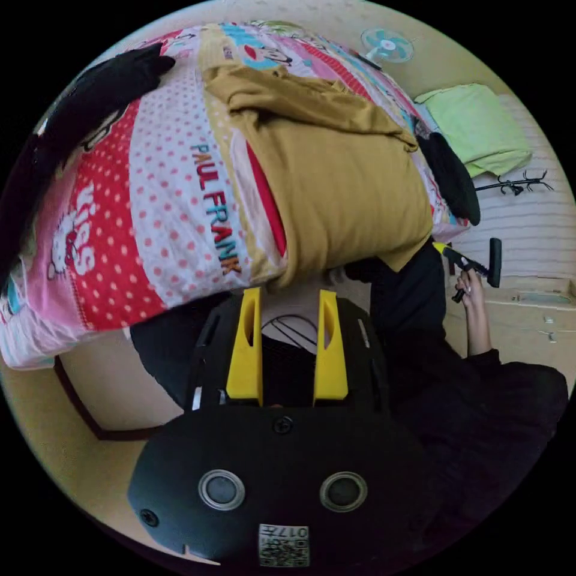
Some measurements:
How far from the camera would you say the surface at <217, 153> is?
15.0 centimetres
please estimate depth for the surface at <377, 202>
24.2 centimetres
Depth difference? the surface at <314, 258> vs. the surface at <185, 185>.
9.1 centimetres
